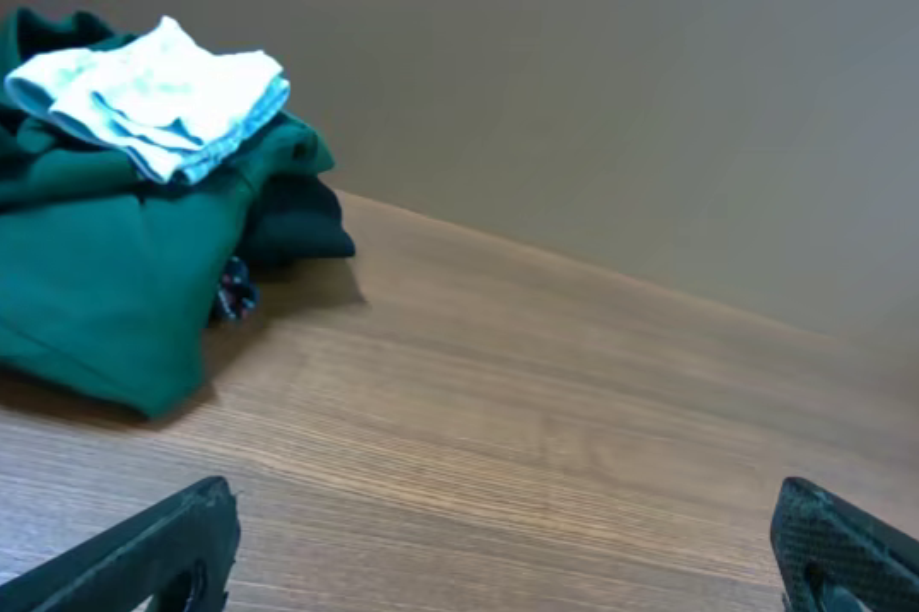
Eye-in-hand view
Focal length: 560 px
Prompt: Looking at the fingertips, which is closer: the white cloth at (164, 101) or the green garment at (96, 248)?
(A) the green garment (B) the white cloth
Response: (A) the green garment

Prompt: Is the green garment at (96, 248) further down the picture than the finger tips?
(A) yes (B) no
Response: (B) no

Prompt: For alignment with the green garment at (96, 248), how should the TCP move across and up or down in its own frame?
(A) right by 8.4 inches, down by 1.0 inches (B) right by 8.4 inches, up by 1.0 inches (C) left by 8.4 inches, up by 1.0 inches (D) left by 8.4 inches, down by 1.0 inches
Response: (D) left by 8.4 inches, down by 1.0 inches

